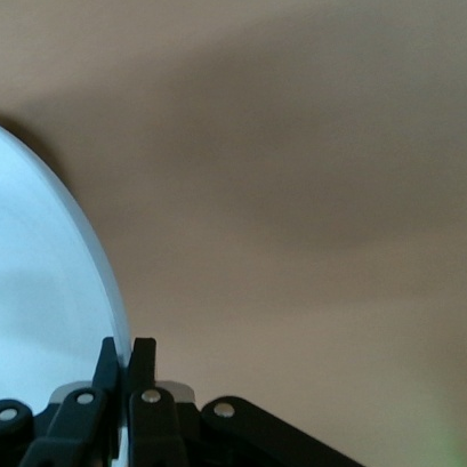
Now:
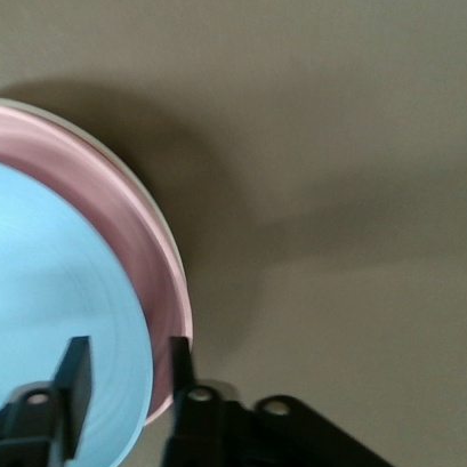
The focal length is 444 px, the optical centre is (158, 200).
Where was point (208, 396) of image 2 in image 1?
on the gripper
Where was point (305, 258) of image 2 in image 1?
[111, 202]
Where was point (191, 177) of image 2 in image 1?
[55, 159]
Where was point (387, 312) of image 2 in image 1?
[150, 229]
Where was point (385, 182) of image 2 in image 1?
[142, 166]
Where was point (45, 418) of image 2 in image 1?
on the gripper
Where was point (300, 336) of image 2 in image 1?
[113, 242]
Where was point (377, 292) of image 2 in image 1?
[145, 219]
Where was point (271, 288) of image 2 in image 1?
[97, 217]
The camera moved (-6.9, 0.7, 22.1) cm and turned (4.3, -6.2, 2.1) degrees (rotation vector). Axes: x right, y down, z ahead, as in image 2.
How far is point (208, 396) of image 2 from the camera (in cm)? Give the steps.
Match in image 1: it moves with the camera, so can't triangulate
Depth: about 11.6 cm
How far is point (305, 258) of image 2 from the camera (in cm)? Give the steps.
Match in image 1: (111, 202)
Lens distortion: small
Corrected for the turn = (111, 202) rotated by (-4.3, 6.2, -2.1) degrees = (160, 236)
Shift in x = 160 - 305 = -145 px
Pixels from centre = 160 - 158 = 2 px
Depth = (focal length * move right - pixels from centre * move ahead) / shift = (444 * (-6.9) - 2 * 22.1) / (-145) = (-3063.6 - 44.2) / (-145) = -3107.8 / (-145) = 21.4 cm
